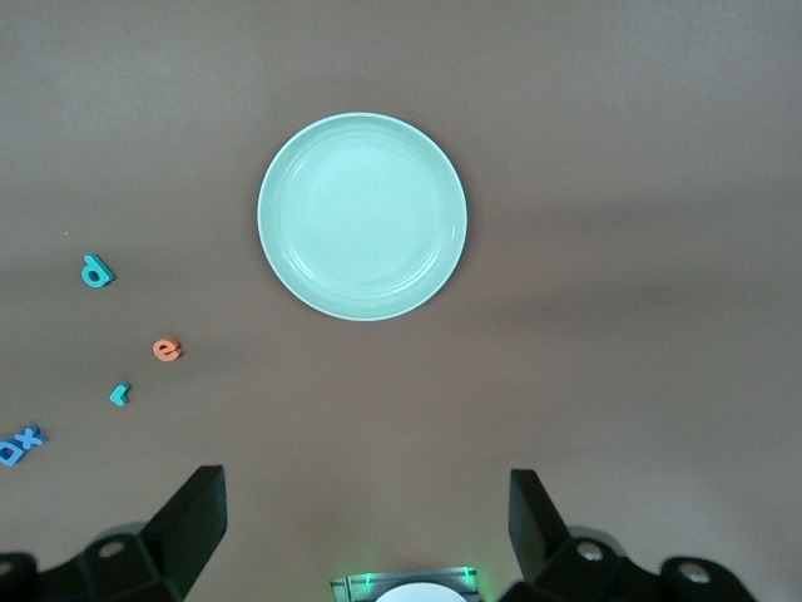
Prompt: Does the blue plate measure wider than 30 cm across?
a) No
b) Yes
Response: a)

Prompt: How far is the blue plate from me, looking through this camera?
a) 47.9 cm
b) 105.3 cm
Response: a)

